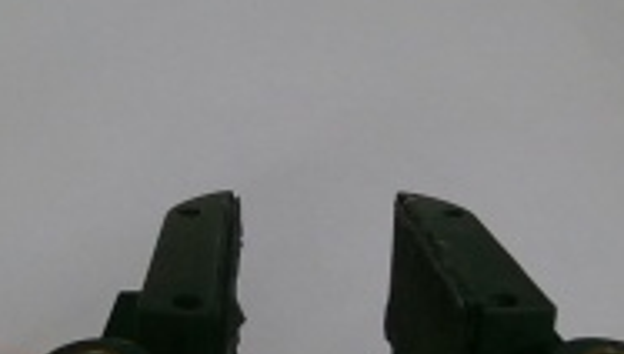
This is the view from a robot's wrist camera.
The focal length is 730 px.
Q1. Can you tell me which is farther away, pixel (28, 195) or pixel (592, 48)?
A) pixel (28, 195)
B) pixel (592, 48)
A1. B

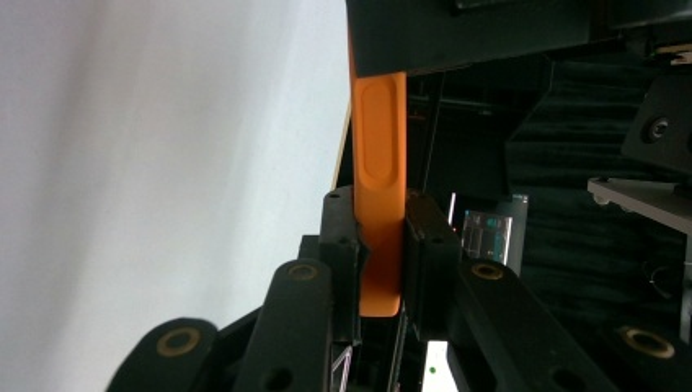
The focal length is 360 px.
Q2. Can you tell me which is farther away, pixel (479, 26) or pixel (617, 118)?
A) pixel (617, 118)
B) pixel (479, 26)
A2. A

